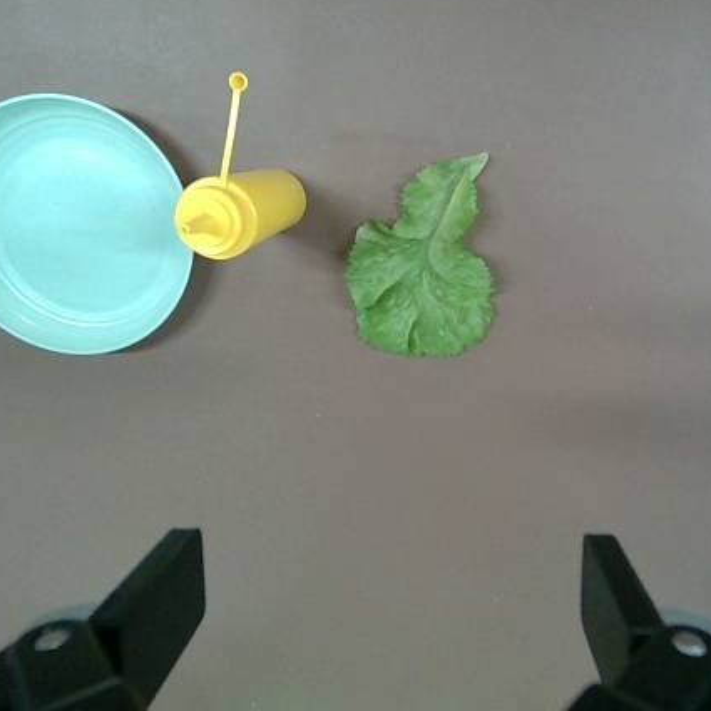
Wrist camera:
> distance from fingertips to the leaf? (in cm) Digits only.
35.9
